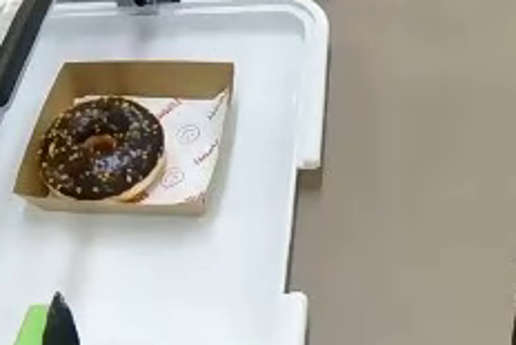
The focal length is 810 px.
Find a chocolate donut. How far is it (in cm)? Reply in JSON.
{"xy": [103, 152], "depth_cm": 56.6}
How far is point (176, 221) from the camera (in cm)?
54.7
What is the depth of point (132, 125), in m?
0.583
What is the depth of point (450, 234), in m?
0.508
